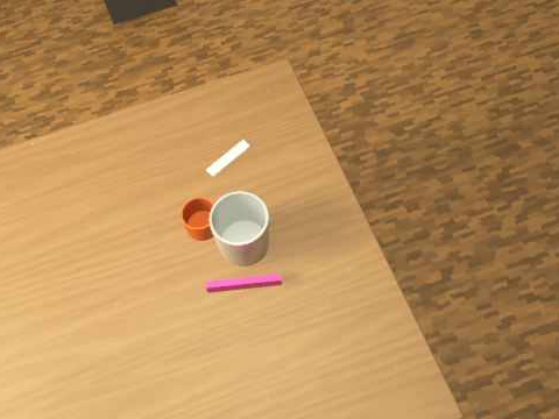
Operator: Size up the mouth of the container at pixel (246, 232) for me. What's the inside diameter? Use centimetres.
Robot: 6.6
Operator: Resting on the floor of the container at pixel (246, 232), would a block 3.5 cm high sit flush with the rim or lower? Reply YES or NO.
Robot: YES
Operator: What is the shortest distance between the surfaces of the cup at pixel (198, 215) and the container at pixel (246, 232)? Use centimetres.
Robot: 0.5
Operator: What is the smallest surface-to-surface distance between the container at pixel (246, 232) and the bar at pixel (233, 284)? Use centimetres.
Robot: 2.0
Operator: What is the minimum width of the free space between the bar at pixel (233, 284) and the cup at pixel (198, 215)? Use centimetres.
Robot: 6.5
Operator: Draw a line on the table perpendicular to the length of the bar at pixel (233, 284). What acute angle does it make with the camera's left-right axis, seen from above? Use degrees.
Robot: 87
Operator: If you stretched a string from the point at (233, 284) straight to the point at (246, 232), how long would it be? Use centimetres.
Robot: 8.0
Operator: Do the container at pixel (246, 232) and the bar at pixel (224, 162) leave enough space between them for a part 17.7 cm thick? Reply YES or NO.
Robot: NO
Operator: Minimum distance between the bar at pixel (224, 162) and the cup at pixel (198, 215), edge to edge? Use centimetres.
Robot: 5.4
